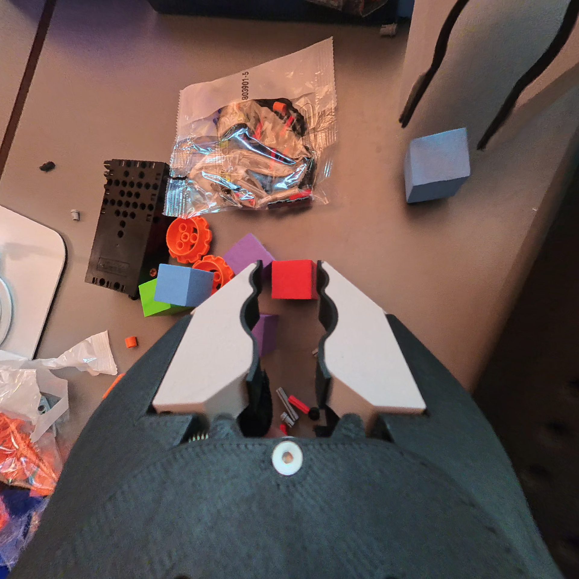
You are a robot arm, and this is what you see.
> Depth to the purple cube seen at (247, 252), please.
~16.0 cm
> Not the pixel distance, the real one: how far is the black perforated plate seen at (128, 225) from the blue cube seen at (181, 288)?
~8.5 cm
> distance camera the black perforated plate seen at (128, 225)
~19.1 cm
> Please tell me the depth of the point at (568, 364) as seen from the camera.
~11.1 cm
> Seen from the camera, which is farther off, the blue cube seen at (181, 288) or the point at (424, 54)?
the blue cube seen at (181, 288)
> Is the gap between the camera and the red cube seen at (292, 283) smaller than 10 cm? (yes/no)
no
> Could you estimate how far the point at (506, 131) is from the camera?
~11.2 cm
